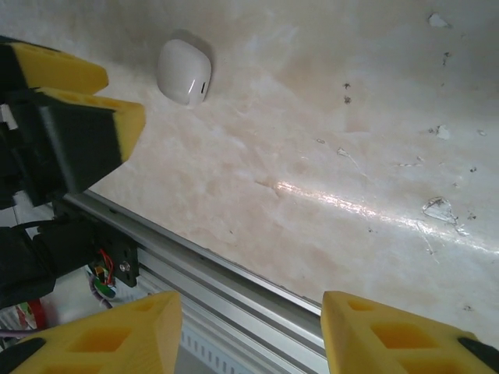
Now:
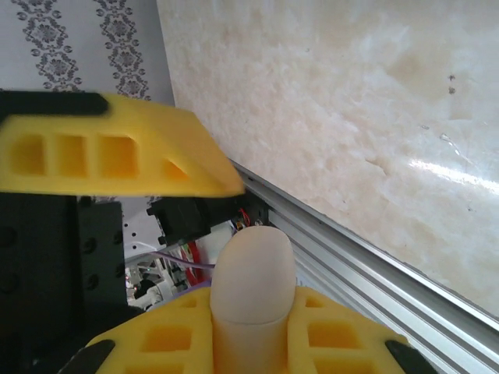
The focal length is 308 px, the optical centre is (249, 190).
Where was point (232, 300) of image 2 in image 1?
moved
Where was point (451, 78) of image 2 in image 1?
[346, 86]
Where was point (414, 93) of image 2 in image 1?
[307, 103]
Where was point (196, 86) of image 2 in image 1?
hidden
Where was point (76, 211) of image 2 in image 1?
out of view
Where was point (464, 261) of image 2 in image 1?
[366, 288]
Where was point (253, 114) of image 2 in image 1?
hidden
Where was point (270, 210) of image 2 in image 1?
[139, 249]
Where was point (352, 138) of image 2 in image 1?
[238, 156]
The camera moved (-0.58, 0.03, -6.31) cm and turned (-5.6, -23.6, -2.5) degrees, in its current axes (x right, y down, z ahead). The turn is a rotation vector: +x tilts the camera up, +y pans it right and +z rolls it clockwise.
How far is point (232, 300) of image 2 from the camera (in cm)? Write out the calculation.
Same point in image 1: it moved, so can't triangulate
Depth by eye ≈ 7.5 cm
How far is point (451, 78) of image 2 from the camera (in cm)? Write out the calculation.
Same point in image 1: (346, 86)
Lens distortion: small
Without the rotation = (346, 86) rotated by (5.6, 23.6, 2.5) degrees = (535, 25)
Shift in x = 535 − 451 = 84 px
Pixels from centre = 535 − 249 = 286 px
Depth = (focal length × move right − pixels from centre × move ahead) ÷ shift = (308 × (-0.58) − 286 × (-6.31)) ÷ 84 = (-178.64 − (-1804.66)) ÷ 84 = 1626.02 ÷ 84 = 19.4 cm
